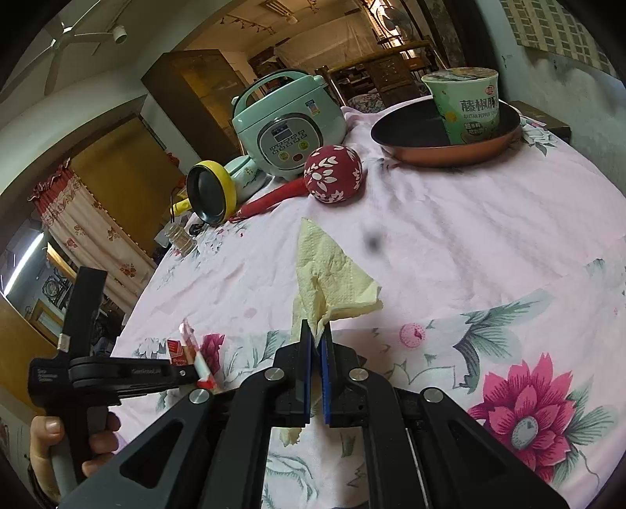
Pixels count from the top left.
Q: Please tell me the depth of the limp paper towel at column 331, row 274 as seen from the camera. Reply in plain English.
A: The limp paper towel at column 331, row 274 has a depth from the camera of 5.0 in.
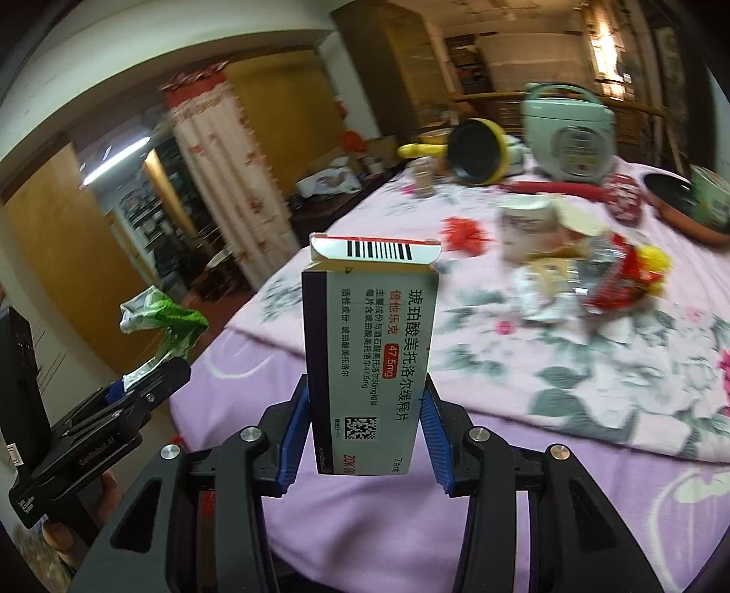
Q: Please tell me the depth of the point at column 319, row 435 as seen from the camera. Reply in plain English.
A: The point at column 319, row 435 has a depth from the camera of 4.2 in.
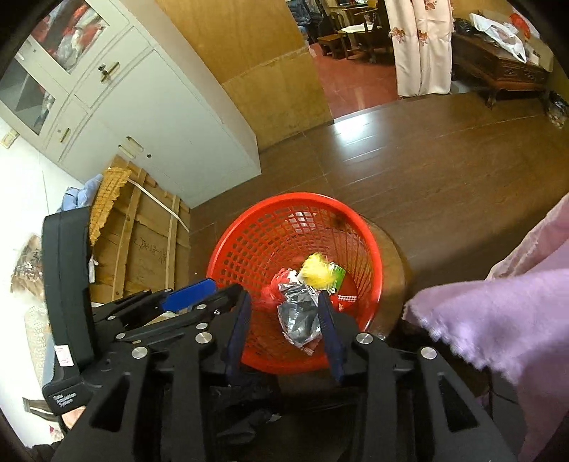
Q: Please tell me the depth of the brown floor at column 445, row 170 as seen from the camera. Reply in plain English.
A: The brown floor at column 445, row 170 has a depth from the camera of 31.1 in.
